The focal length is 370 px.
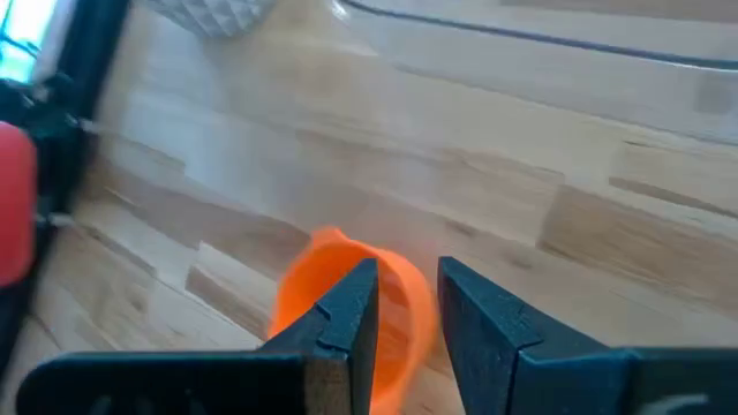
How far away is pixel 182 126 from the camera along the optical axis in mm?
349

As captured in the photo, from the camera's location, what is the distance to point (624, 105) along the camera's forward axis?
19.7 centimetres

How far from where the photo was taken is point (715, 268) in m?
0.172

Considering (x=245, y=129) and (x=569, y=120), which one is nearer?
(x=569, y=120)

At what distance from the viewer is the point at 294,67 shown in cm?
29.9

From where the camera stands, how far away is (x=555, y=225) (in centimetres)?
20.4

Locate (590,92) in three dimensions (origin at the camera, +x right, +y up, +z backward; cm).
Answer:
(11.8, 6.4, -20.4)

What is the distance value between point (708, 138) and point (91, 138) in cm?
53.7

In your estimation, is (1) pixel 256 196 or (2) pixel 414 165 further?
(1) pixel 256 196

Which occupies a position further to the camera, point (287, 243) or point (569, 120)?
point (287, 243)

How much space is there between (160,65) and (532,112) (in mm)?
361

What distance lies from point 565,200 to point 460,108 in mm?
83

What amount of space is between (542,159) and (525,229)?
4.1 cm

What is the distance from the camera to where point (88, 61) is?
0.412 m

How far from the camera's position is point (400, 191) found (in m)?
0.246

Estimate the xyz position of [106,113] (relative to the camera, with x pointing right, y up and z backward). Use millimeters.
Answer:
(-298, 105, -408)

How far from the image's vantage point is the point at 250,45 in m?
0.324
